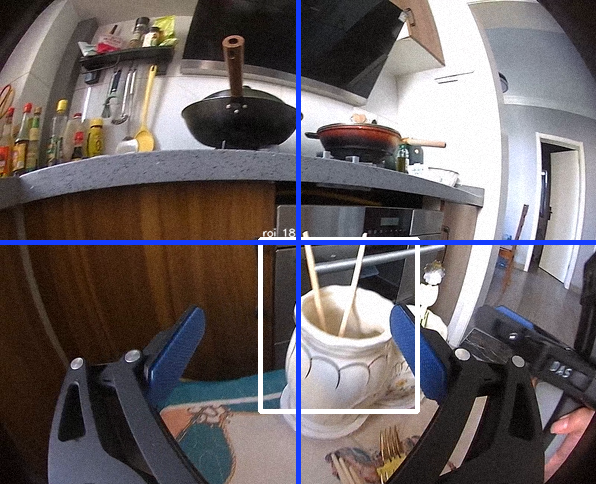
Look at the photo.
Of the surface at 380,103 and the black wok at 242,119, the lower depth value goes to the black wok at 242,119.
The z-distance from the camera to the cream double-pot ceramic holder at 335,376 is one hundred forty-three millimetres.
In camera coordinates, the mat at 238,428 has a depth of one hundred eighty-one millimetres.
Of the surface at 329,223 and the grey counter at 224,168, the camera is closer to the grey counter at 224,168.
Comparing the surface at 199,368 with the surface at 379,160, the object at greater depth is the surface at 379,160.
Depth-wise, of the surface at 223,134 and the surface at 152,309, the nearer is the surface at 152,309.
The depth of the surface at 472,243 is eight hundred eighty-six millimetres.
